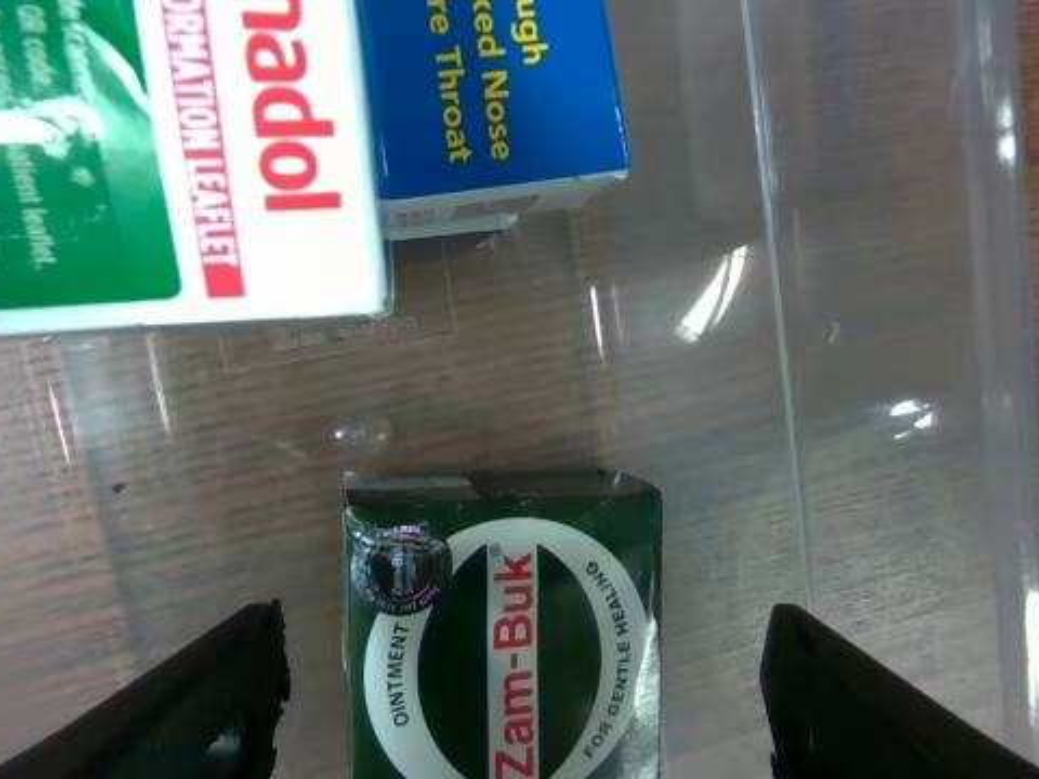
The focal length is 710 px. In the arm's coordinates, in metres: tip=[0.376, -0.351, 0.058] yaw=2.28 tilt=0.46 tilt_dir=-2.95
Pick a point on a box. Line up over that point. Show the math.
Box: pixel (107, 172)
Going straight down, the gripper lands at: (477, 560)
Offset right in the image ≈ -0.038 m
Offset up in the image ≈ 0.051 m
Image right, in the arm's axes = (cos(yaw), sin(yaw)) = (cos(2.28), sin(2.28)) = (-0.651, 0.759)
Image up, in the arm's axes = (-sin(yaw), cos(yaw)) = (-0.759, -0.651)
Move = offset right × image right + offset up × image up = -0.038 × (-0.651, 0.759) + 0.051 × (-0.759, -0.651) = (-0.014, -0.062) m
New position = tip + move = (0.376, -0.351) + (-0.014, -0.062) = (0.362, -0.413) m
Distance to move = √((-0.014)² + (-0.062)²) = 0.064 m
Lined up before moving (within 0.02 m)? 0.064 ≥ 0.02, so no
